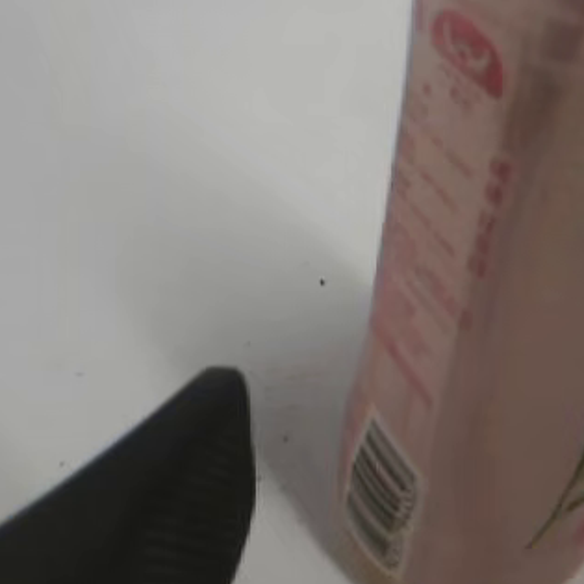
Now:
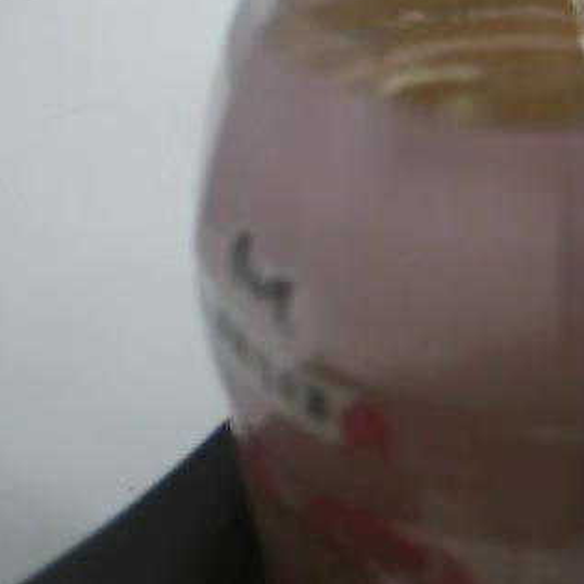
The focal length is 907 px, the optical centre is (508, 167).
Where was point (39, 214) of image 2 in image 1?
[399, 42]
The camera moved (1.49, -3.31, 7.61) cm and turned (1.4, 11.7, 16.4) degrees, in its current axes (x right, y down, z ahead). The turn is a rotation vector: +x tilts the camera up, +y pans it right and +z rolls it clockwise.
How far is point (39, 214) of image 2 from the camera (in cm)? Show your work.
Same point in image 1: (399, 42)
Lens distortion: too large to triangulate
Depth ~ 29.5 cm
